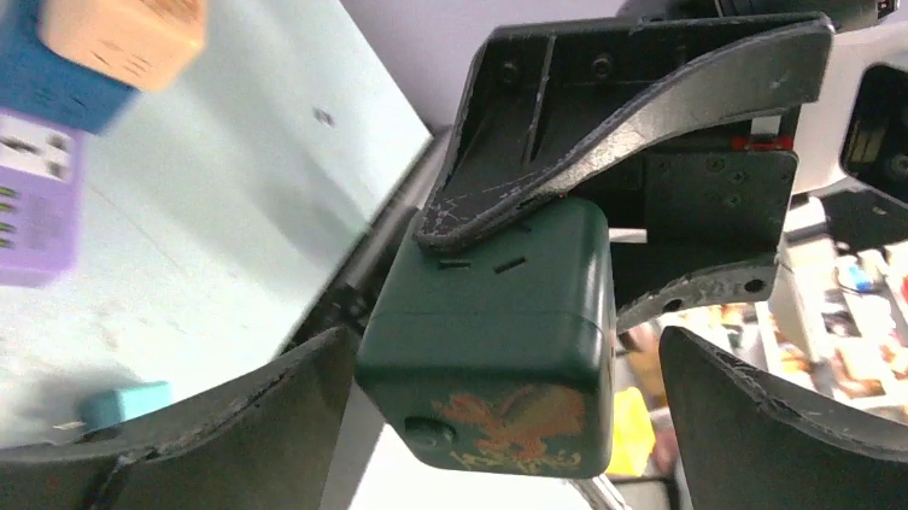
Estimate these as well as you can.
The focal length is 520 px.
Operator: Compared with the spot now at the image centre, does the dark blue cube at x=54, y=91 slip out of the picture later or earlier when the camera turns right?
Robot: Earlier
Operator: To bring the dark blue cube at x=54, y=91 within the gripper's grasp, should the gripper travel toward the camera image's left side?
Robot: Yes
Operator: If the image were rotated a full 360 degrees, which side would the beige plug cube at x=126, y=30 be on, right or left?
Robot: Left
